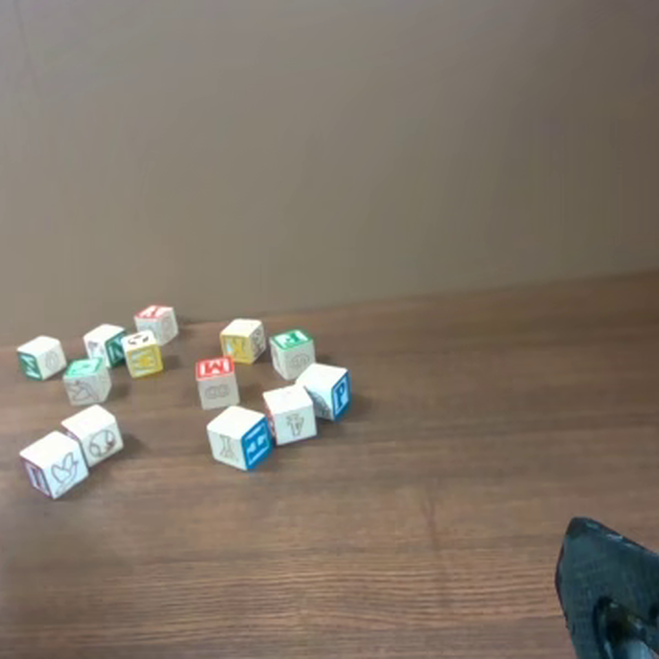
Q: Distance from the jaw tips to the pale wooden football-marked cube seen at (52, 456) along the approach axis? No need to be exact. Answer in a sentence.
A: Only counting the approach direction, the pale wooden football-marked cube seen at (52, 456) is forward of the fingertip plane by 10 inches.
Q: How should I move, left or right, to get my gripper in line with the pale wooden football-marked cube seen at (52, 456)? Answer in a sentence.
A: The side of the gripper that the pale wooden football-marked cube seen at (52, 456) is on is the left.
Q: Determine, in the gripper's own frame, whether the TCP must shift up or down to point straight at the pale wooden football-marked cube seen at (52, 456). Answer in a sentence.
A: To aim directly at the pale wooden football-marked cube seen at (52, 456), the end effector must shift, in its own frame, down.
